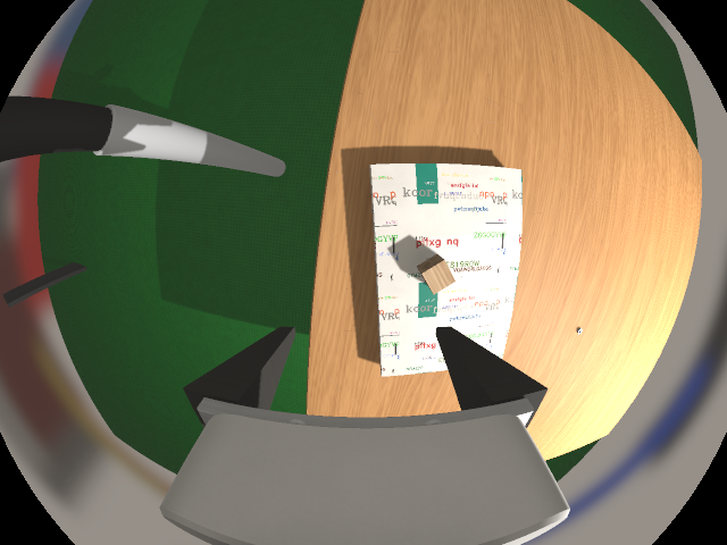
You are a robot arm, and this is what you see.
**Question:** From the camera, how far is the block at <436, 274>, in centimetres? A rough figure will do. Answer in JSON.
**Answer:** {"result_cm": 23}

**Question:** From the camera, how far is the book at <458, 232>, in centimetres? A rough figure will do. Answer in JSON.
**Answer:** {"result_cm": 24}

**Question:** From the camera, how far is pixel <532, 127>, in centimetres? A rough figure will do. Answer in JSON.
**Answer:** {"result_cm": 22}

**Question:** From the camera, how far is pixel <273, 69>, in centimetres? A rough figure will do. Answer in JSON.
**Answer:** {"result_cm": 93}

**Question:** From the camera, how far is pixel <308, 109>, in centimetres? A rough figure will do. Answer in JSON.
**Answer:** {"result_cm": 101}

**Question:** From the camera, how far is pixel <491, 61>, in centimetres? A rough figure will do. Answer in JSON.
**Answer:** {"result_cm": 20}

